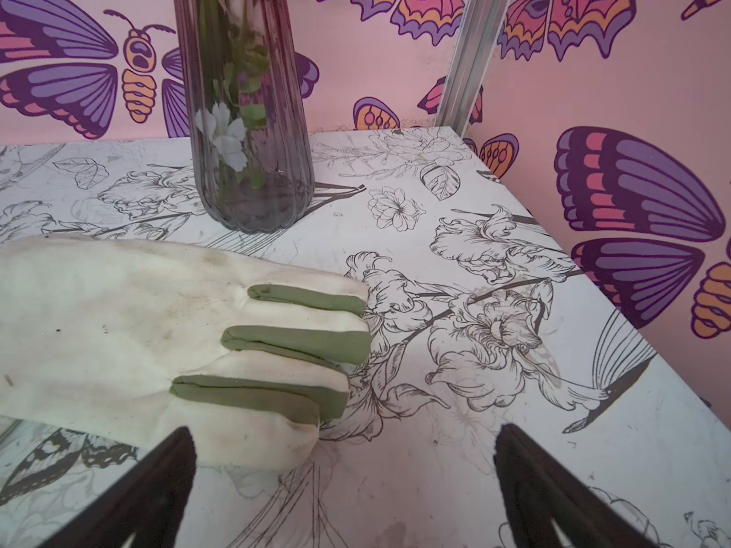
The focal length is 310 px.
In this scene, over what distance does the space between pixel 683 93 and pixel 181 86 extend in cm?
46.1

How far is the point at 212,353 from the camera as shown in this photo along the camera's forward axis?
7.08 inches

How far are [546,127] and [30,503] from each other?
470 millimetres

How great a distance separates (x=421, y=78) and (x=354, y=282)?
1.099 ft

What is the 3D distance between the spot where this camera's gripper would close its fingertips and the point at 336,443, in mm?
84

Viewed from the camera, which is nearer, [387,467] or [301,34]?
[387,467]

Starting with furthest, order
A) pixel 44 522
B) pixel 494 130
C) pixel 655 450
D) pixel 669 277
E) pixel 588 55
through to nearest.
pixel 494 130
pixel 588 55
pixel 669 277
pixel 655 450
pixel 44 522

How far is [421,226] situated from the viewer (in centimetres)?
29.8

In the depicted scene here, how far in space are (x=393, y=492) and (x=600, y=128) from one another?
32.3cm

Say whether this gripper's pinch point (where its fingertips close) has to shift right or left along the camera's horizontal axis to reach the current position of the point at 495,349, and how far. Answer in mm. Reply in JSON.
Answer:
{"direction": "right", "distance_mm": 96}

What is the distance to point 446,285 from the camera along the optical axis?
0.26 m

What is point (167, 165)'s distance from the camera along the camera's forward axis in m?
0.31

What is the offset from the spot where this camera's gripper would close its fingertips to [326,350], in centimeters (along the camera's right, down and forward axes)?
(-1.8, -0.6, 9.1)

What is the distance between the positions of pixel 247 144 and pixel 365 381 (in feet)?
0.55

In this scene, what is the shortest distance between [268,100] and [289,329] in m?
0.14

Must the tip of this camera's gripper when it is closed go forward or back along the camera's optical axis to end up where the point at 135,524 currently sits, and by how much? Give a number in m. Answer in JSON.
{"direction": "back", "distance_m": 0.029}

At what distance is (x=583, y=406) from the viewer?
0.20 meters

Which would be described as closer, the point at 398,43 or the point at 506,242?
the point at 506,242

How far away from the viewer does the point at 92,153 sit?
30.8cm

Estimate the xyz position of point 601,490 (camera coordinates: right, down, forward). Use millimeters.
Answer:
(125, 108, 175)

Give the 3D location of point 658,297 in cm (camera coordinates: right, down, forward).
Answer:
(23.5, 1.8, 26.6)

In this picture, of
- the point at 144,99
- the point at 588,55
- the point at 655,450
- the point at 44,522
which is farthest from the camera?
the point at 144,99

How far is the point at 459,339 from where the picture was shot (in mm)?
223

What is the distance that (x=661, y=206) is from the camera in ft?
0.83

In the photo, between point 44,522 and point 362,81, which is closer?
point 44,522

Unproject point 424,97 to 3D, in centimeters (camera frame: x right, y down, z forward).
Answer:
(8.2, -23.6, 44.4)

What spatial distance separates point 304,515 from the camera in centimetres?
14.9
